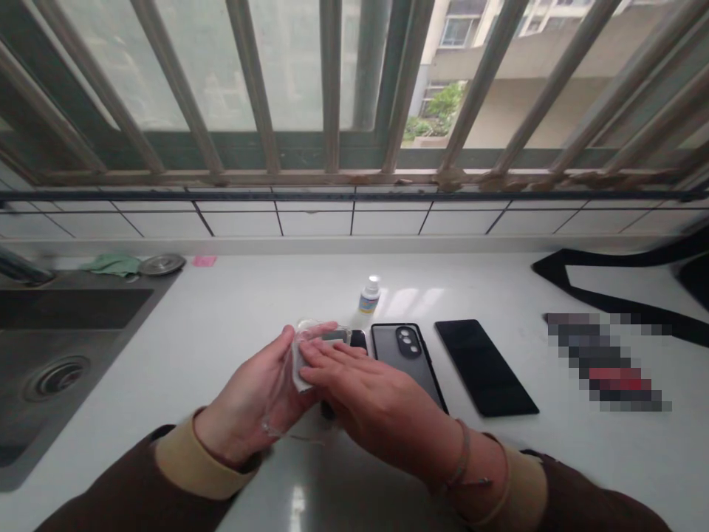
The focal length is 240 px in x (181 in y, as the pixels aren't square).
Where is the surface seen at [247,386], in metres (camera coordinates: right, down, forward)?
(-0.097, 0.145, 0.205)

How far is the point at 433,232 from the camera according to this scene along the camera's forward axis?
1.771 feet

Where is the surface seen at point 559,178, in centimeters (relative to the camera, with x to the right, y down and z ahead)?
(35.9, -20.6, 45.7)

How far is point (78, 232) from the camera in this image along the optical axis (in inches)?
17.24

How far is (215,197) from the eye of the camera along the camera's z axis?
40.9 centimetres

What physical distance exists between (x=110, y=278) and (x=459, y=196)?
29.02 inches

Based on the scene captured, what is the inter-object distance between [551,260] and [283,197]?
1.948 feet

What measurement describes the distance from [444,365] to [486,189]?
0.401m

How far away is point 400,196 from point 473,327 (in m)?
0.325

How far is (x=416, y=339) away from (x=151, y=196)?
22.17 inches

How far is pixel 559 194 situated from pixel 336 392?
574 mm

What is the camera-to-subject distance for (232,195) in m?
0.409

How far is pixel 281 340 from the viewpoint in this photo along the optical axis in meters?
0.254

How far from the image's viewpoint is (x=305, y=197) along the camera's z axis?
431 millimetres

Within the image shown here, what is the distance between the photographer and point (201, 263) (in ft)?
1.604

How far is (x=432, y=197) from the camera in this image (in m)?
0.456

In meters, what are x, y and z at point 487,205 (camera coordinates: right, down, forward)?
(0.254, -0.154, 0.484)

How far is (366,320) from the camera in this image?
399 mm
